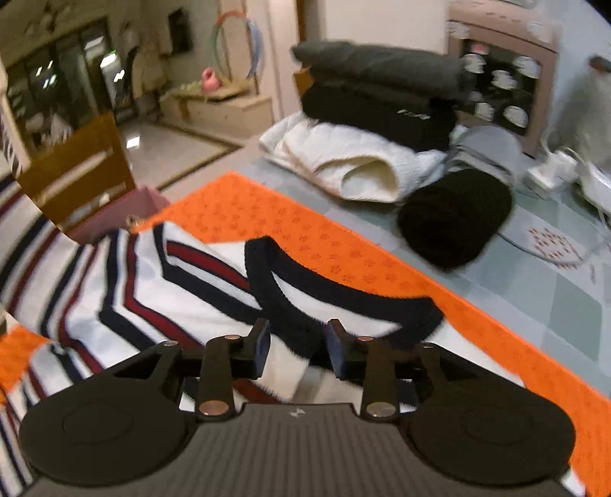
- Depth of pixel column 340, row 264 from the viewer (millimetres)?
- 290 mm.
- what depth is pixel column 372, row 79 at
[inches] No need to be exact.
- 13 in.
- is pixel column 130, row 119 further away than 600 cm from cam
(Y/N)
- N.
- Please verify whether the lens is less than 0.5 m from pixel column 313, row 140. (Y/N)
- Y.
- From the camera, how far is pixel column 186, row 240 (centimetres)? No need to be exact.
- 28 cm.
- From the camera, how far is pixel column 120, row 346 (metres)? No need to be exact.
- 0.22 m.
